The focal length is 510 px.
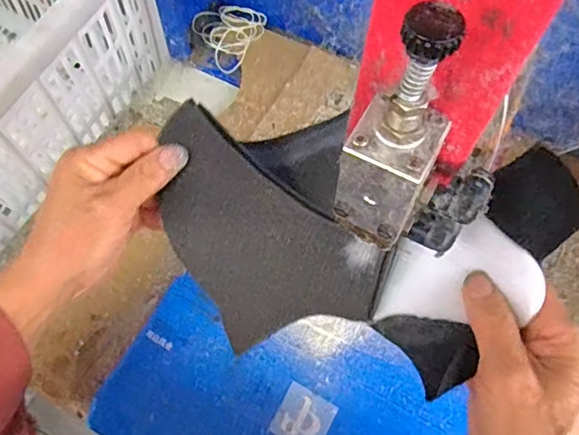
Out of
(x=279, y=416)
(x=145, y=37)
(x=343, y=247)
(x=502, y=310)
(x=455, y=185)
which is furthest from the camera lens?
(x=145, y=37)

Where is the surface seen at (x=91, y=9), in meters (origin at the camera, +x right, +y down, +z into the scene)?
(-0.194, -0.204, 0.489)

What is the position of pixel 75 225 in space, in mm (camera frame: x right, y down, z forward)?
(-134, 5, 316)

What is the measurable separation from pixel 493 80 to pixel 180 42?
19.82 inches

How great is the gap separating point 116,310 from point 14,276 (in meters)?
0.19

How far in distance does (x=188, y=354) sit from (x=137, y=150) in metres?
0.22

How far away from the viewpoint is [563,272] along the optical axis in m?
0.52

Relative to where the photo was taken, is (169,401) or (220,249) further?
(169,401)

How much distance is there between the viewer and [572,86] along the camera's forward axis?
1.721ft

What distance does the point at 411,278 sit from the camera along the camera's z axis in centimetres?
32.1

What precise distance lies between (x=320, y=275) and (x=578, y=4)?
0.35 meters

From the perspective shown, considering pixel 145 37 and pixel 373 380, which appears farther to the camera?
pixel 145 37

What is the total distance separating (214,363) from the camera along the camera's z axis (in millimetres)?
472

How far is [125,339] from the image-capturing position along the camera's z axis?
48.2 centimetres

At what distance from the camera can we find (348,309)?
1.056ft

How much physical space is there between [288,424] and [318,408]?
0.03m

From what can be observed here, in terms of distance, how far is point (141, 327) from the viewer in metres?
0.48

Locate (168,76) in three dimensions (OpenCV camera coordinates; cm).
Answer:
(-15.1, -17.6, 62.8)

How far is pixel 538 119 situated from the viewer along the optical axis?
561 mm

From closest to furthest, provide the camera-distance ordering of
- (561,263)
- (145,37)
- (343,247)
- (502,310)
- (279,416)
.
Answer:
(502,310), (343,247), (279,416), (561,263), (145,37)

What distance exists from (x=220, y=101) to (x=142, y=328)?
0.28m

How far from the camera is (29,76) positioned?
45.6 centimetres

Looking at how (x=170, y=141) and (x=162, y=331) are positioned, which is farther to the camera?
(x=162, y=331)
